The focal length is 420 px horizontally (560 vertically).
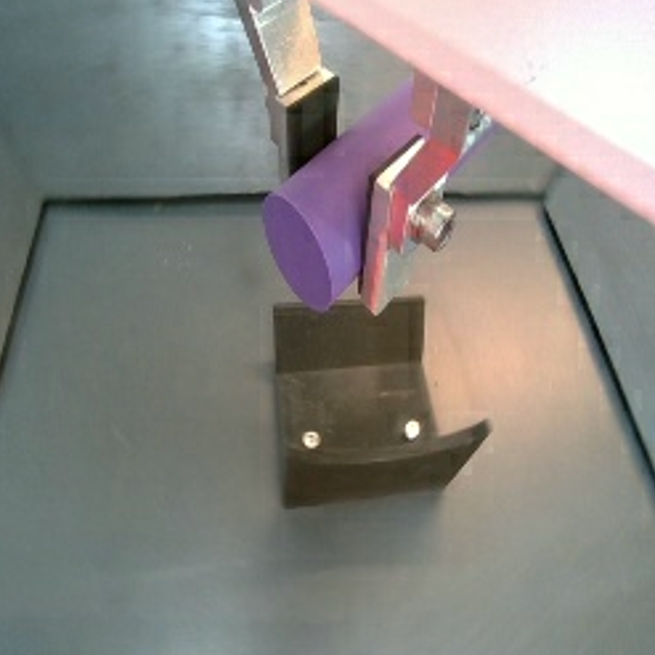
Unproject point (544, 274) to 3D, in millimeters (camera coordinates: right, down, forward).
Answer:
(213, -39, 411)

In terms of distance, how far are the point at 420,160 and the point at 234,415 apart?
0.23 metres

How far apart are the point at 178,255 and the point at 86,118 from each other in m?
0.12

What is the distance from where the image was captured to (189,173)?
1.262 ft

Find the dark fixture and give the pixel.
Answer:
(369, 422)

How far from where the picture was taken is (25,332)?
0.32 m

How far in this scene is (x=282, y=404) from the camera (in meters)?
0.31

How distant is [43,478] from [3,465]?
0.03 m

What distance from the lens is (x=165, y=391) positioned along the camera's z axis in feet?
1.02

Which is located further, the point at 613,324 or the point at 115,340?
the point at 613,324

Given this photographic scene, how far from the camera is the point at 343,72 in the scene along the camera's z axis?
15.64 inches

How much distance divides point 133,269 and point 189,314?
6.3 cm

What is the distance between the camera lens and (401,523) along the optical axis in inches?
11.44

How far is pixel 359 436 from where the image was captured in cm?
30.7

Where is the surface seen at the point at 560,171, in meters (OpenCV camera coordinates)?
(0.251, -0.127, 0.452)

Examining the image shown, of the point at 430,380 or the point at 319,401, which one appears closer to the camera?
the point at 319,401

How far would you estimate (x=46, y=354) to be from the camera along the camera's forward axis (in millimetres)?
311

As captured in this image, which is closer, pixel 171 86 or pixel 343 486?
pixel 343 486
